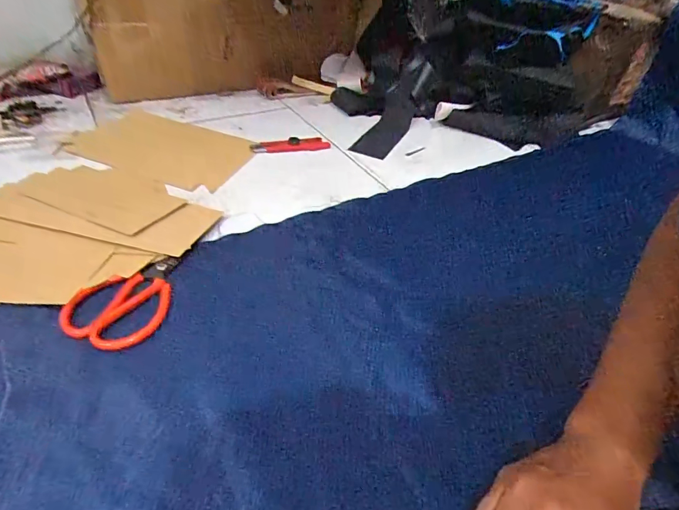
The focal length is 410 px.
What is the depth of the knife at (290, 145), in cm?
78.7
